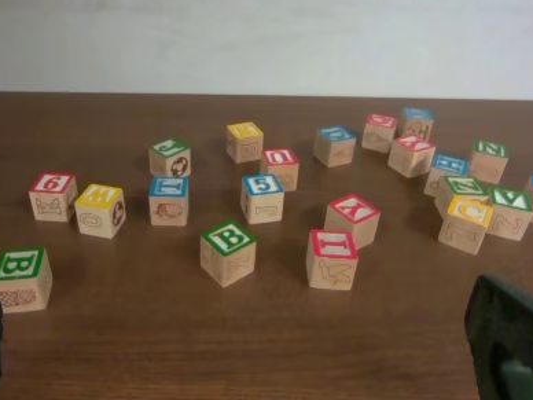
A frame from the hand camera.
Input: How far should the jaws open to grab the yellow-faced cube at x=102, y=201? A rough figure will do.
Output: I'd say 0.04 m.
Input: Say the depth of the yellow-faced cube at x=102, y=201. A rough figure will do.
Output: It's roughly 0.36 m from the lens.
